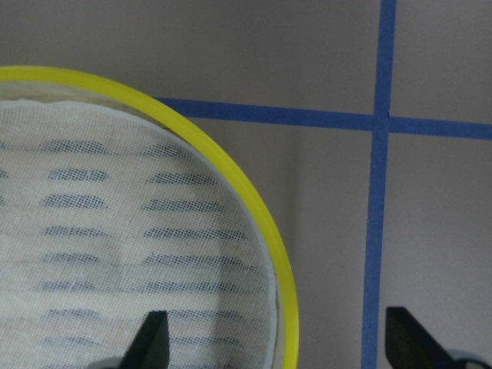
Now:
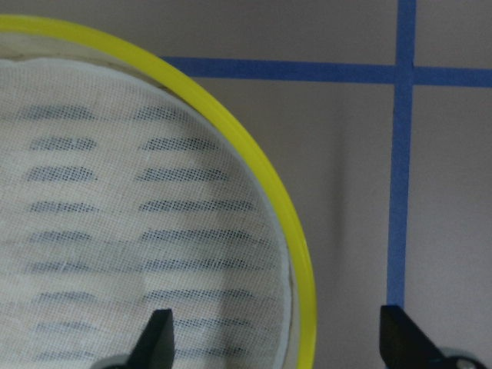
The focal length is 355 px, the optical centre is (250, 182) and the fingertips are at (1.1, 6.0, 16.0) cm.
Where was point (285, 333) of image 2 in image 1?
[270, 352]
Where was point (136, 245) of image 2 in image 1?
[139, 268]
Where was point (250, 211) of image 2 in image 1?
[243, 240]
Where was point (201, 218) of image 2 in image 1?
[198, 245]
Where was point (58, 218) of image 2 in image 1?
[70, 241]
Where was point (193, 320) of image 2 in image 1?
[187, 338]
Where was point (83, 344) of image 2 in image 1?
[85, 358]
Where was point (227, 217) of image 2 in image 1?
[222, 245]
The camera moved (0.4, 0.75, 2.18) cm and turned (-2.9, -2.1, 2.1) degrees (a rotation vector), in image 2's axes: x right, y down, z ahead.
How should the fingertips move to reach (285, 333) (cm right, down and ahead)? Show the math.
Same point in image 1: (270, 352)
Lens distortion: small
Without the rotation = (270, 352) rotated by (2.9, 2.1, -2.1) degrees = (288, 330)
Parallax in x = 288 − 285 = 3 px, too small to triangulate
Depth ≈ 15.9 cm
Right of the camera = (x − centre x) × depth ÷ focal length = (285 − 250) × 15.9 ÷ 355 = 1.6 cm
Down from the camera = (y − centre y) × depth ÷ focal length = (333 − 182) × 15.9 ÷ 355 = 6.8 cm
From the fingertips = (right, down, depth) − fingertips = (1.6, 6.8, 15.9) − (1.1, 6.0, 16.0) = (0.5, 0.8, -0.1) cm
If I closed now, would that point be between the fingertips? yes
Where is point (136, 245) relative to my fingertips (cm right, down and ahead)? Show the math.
Same point in image 1: (139, 268)
Lens distortion: small
Without the rotation = (139, 268) rotated by (2.9, 2.1, -2.1) degrees = (157, 252)
Parallax in x = 157 − 136 = 21 px
Pixels from centre = 157 − 250 = -93 px
Depth = (focal length × move right − pixels from centre × move ahead) ÷ parallax = (355 × 0.4 − (-93) × 2.18) ÷ 21 = (142 − (-202.74)) ÷ 21 = 344.74 ÷ 21 = 16.4 cm
Right of the camera = (x − centre x) × depth ÷ focal length = (136 − 250) × 16.4 ÷ 355 = -5.3 cm
Down from the camera = (y − centre y) × depth ÷ focal length = (245 − 182) × 16.4 ÷ 355 = 2.9 cm
From the fingertips = (right, down, depth) − fingertips = (-5.3, 2.9, 16.4) − (1.1, 6.0, 16.0) = (-6.4, -3.1, 0.4) cm
If I closed now, would that point be between the fingertips? no
